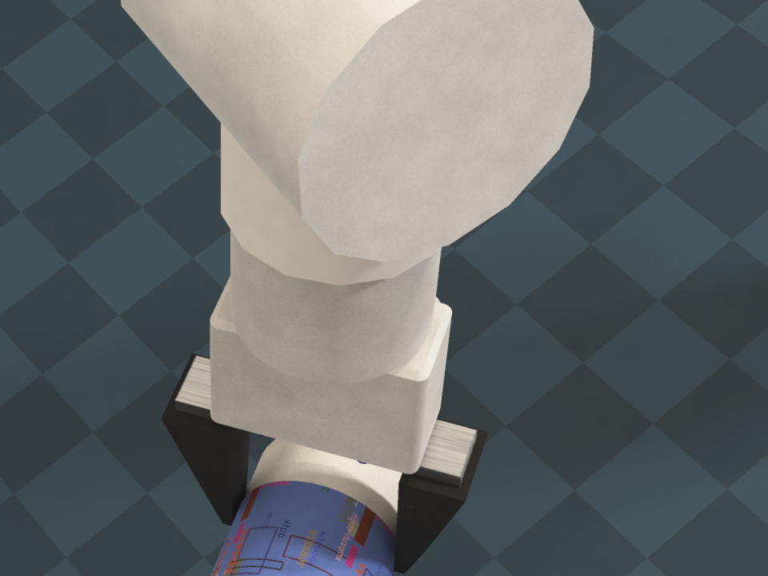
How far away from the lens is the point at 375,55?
506 millimetres

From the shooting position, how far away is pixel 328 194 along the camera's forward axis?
52.9 cm

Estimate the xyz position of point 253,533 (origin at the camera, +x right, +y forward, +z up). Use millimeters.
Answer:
(-45, 716, -84)

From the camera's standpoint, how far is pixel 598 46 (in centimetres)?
117.6

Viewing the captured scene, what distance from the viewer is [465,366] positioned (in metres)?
1.073

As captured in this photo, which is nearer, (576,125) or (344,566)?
(344,566)

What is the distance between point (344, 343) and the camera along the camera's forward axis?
619 millimetres

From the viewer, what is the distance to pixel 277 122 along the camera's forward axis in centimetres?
52.0

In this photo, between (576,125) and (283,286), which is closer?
(283,286)

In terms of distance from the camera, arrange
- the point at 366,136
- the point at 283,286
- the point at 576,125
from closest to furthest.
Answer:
1. the point at 366,136
2. the point at 283,286
3. the point at 576,125

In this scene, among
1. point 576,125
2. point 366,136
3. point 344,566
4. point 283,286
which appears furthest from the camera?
point 576,125

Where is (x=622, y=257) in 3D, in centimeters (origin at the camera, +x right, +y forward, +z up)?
(12.5, 109.1, 1.6)

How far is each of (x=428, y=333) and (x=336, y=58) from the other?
0.530 feet

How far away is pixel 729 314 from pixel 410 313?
0.464 meters

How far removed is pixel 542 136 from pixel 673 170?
56.3 cm

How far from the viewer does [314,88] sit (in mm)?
507

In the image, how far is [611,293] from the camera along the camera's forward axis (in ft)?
3.540

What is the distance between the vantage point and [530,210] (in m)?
1.121

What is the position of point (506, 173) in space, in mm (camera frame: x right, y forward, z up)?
(33, 565, 31)

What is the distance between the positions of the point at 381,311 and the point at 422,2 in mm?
135

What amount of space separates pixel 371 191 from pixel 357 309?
0.077m

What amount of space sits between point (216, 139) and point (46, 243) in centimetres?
11.4

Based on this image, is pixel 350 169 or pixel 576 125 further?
pixel 576 125
